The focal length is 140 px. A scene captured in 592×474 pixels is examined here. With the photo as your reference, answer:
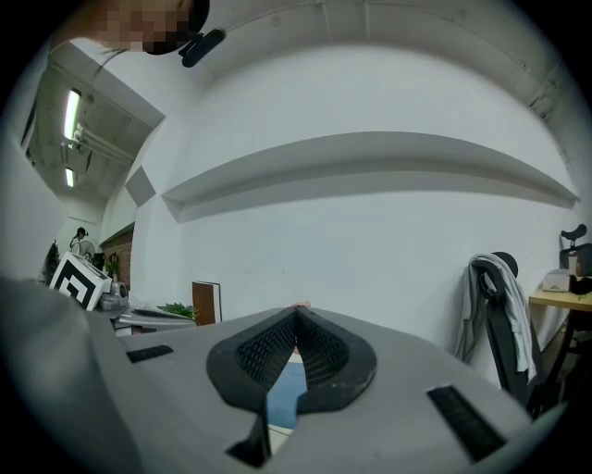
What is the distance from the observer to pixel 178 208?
2.480 ft

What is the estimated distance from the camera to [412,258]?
0.40 metres

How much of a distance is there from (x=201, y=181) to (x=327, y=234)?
0.65 m

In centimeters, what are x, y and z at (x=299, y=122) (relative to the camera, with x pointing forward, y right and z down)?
(42.6, 0.9, -41.9)

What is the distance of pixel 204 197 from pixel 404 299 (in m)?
1.05

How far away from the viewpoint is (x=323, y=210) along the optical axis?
51.5 centimetres

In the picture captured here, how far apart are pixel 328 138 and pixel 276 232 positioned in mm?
391

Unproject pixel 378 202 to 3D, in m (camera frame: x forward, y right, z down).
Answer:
(0.464, 0.303, -0.130)

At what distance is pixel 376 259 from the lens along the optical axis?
1.438 feet

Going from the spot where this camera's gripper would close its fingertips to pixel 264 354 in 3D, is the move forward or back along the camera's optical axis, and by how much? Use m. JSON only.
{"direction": "back", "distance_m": 0.040}

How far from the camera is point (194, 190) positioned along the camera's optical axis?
64.9 centimetres

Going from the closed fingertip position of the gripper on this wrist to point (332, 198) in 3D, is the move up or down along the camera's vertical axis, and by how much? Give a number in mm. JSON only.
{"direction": "up", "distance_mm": 201}

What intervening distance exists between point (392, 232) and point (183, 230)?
3.507 ft

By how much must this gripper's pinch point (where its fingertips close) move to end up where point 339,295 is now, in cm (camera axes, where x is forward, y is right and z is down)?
(34.6, 15.7, 14.9)

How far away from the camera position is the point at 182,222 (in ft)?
2.41

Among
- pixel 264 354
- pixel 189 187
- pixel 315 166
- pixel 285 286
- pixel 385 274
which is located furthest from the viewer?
pixel 189 187

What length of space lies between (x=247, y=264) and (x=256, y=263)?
0.05 metres

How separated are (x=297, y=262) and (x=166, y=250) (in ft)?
2.61

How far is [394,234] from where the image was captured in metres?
0.43

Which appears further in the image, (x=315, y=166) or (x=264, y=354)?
(x=315, y=166)

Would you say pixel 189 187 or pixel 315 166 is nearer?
pixel 315 166

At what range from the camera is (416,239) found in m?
0.41

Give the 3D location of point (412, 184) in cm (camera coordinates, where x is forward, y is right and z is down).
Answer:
(43.6, 45.1, -20.7)

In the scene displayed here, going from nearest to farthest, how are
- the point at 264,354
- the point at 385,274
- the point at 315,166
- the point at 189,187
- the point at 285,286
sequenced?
1. the point at 264,354
2. the point at 385,274
3. the point at 285,286
4. the point at 315,166
5. the point at 189,187

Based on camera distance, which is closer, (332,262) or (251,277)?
(332,262)

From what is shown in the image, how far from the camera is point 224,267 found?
0.59m

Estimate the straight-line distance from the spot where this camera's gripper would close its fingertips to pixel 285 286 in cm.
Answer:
42.3
